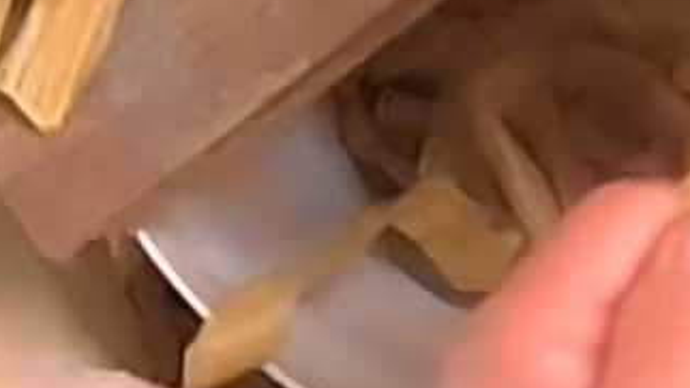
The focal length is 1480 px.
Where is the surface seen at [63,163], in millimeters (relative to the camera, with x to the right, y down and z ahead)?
(-74, -8, 401)

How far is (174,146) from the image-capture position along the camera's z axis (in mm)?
398

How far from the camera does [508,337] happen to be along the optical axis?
0.287m

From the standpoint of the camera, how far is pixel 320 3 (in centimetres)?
38.5

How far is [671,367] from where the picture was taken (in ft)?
0.898

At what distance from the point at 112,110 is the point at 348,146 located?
24.8 centimetres

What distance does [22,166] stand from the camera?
405mm

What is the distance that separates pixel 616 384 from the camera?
10.83 inches

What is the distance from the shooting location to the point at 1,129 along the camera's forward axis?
0.407 m

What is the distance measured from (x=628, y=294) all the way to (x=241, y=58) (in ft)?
0.471

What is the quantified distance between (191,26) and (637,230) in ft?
0.492

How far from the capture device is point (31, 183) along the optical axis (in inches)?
15.87

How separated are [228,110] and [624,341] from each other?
150 mm

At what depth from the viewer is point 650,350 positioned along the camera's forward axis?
0.277m

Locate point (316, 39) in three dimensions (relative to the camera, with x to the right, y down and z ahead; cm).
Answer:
(-0.7, -4.0, 38.8)

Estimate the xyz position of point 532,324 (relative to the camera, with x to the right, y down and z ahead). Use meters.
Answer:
(0.037, 0.026, 0.288)
